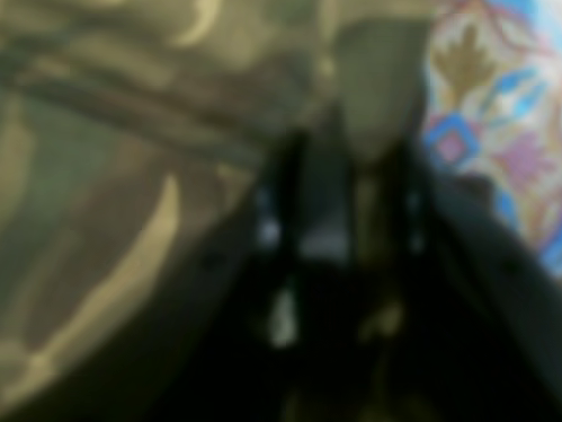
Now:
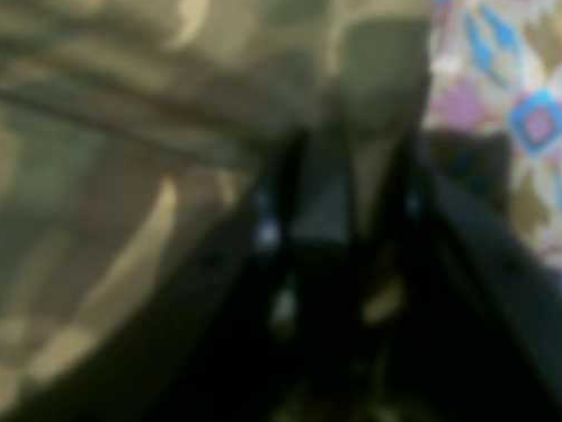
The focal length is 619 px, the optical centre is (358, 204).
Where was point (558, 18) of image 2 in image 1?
[465, 48]
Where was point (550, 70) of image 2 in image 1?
[460, 95]
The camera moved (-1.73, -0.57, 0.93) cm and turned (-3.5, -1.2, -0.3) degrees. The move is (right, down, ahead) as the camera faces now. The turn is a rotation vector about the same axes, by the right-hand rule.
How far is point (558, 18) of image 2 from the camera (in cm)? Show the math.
Match in image 1: (465, 48)
Lens distortion: small
Without the rotation = (465, 48) rotated by (3.5, 1.2, 0.3) degrees = (481, 7)
Parallax in x = 481 - 558 = -77 px
Pixels from centre = 481 - 358 = 123 px
Depth = (focal length * move right - pixels from centre * move ahead) / parallax = (619 * (-1.73) - 123 * 0.93) / (-77) = (-1070.87 - 114.39) / (-77) = -1185.26 / (-77) = 15.4 cm
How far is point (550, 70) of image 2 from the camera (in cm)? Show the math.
Match in image 1: (460, 95)
Lens distortion: small
Without the rotation = (460, 95) rotated by (3.5, 1.2, 0.3) degrees = (475, 56)
Parallax in x = 475 - 550 = -75 px
Pixels from centre = 475 - 358 = 117 px
Depth = (focal length * move right - pixels from centre * move ahead) / parallax = (619 * (-1.73) - 117 * 0.93) / (-75) = (-1070.87 - 108.81) / (-75) = -1179.68 / (-75) = 15.7 cm
